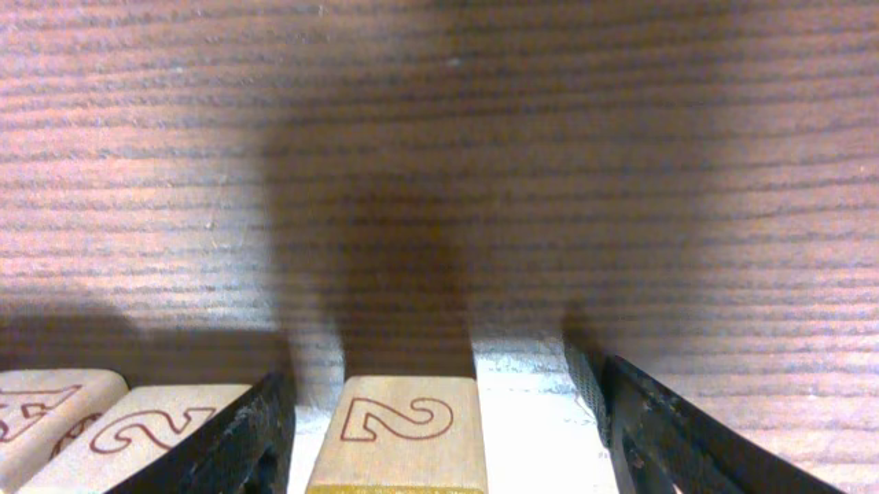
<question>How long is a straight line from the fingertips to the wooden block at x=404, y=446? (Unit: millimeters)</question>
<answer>Estimated at 19 mm.</answer>
